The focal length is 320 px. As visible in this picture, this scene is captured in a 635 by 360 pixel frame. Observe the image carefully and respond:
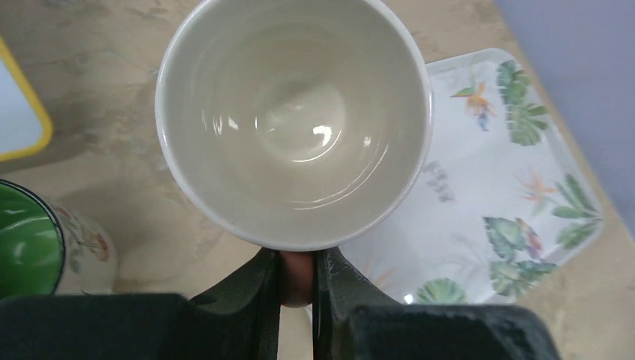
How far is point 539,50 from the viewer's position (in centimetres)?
54.9

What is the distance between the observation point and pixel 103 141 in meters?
0.299

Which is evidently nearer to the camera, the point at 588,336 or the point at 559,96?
the point at 588,336

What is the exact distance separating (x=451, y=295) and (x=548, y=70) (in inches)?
17.44

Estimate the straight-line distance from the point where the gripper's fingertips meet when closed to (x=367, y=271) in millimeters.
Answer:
209

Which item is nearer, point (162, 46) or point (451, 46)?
point (162, 46)

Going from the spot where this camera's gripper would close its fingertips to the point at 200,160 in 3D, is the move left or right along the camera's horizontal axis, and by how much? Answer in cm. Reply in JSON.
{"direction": "left", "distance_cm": 3.1}

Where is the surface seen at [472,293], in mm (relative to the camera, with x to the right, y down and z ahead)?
(174, 128, 369)

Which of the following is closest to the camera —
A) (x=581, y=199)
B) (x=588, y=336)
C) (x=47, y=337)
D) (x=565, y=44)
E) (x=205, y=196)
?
(x=47, y=337)

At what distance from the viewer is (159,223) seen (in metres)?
0.295

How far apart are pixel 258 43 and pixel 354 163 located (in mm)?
54

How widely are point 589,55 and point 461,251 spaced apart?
15.34 inches

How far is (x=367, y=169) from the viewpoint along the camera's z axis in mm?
116

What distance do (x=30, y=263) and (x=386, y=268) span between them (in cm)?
31.9

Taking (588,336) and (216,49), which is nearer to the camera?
(216,49)

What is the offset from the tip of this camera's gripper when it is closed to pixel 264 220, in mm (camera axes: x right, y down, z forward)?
(-11, -13, -43)

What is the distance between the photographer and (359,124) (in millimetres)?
124

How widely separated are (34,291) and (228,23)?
0.943ft

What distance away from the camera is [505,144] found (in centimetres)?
45.0

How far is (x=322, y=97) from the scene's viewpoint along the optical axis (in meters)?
0.128

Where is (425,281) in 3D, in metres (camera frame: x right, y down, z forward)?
(0.114, 0.109, 0.355)

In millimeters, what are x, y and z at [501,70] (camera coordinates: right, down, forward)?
(277, -173, 494)

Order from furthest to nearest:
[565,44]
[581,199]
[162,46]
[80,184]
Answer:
1. [565,44]
2. [581,199]
3. [162,46]
4. [80,184]

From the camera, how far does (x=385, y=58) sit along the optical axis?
0.336 feet

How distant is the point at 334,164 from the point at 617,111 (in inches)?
22.98

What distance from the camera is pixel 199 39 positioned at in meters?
0.094

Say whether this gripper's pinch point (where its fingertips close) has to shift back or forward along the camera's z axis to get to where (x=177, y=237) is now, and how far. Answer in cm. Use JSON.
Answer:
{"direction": "forward", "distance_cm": 14.8}
